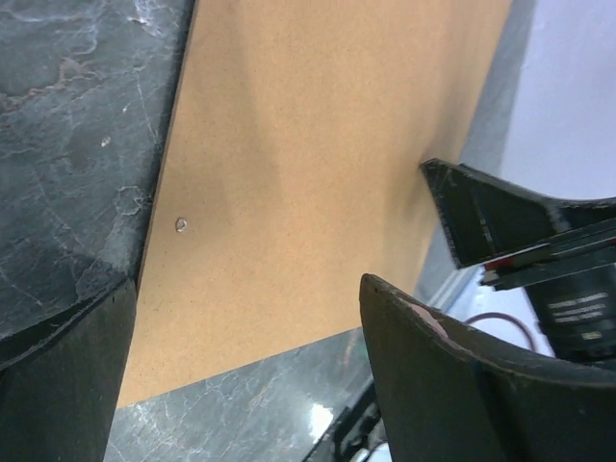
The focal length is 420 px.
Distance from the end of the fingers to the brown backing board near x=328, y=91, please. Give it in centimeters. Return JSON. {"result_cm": 10.4}
